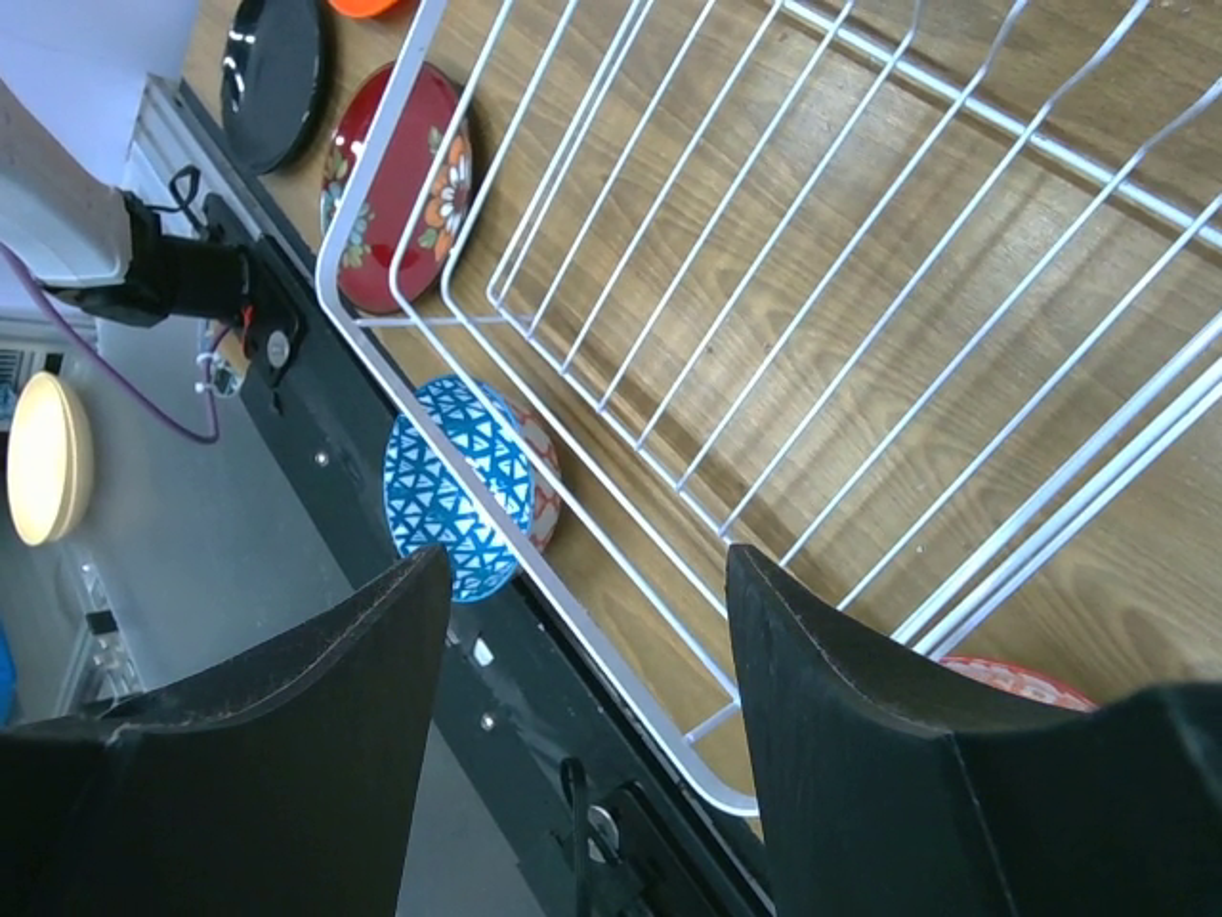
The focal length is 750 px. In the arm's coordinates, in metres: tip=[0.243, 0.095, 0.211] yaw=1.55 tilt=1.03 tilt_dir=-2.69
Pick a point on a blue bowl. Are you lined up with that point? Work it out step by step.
Blue bowl: at (424, 490)
Spot straight below the gripper: (898, 506)
Offset right in the picture ≈ -0.252 m
Offset up in the picture ≈ 0.005 m
Picture right, in the arm's axes = (cos(yaw), sin(yaw)) = (cos(1.55), sin(1.55)) = (0.021, 1.000)
Picture up, in the arm's axes = (-sin(yaw), cos(yaw)) = (-1.000, 0.021)
Move = offset right · picture right + offset up · picture up = -0.252 · (0.021, 1.000) + 0.005 · (-1.000, 0.021) = (-0.010, -0.252) m
New position = tip + move = (0.243, 0.095) + (-0.010, -0.252) = (0.233, -0.157) m
Length of the move = √((-0.010)² + (-0.252)²) = 0.252 m
Lined up (within 0.02 m)? 0.252 ≥ 0.02, so no
